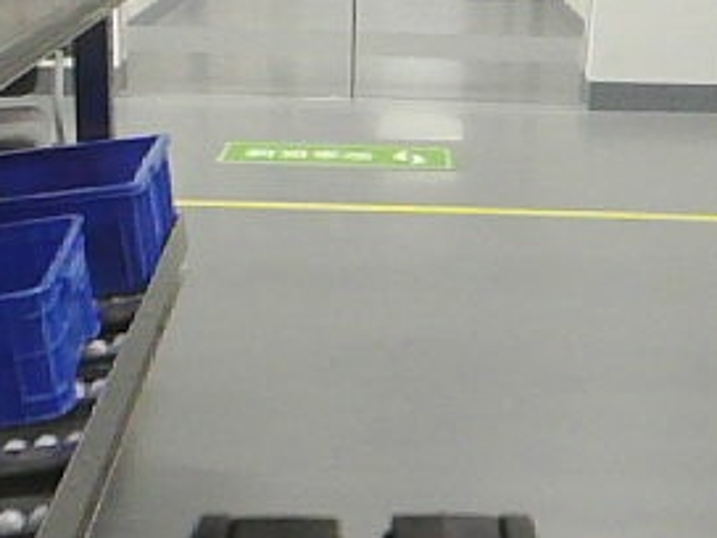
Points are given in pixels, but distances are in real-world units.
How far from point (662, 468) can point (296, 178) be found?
1.97 meters

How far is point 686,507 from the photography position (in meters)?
2.06

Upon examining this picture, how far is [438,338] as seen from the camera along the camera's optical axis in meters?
2.70

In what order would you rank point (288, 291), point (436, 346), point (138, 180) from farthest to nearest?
point (288, 291), point (436, 346), point (138, 180)

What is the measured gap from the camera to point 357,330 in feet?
8.94

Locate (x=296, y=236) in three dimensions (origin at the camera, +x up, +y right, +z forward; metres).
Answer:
(0.085, -0.162, 3.349)

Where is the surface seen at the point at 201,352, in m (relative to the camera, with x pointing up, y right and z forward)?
(-0.168, -0.317, 2.607)

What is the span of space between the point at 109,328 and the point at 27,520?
567 millimetres

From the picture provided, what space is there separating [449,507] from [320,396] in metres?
0.43

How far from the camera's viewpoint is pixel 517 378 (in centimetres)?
251.7

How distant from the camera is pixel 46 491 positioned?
1382mm

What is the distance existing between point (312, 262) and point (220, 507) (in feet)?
3.99

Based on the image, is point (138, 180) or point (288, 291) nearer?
point (138, 180)

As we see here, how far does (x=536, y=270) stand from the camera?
3.13 metres

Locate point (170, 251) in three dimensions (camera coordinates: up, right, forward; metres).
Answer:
(0.027, -0.305, 2.084)

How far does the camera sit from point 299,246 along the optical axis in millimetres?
3276

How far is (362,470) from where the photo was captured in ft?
7.02

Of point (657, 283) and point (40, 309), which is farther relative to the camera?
point (657, 283)

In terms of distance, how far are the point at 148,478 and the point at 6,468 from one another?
705 mm

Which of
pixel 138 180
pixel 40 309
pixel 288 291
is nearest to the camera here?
pixel 40 309

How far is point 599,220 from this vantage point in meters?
3.54

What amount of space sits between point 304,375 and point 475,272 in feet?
2.42
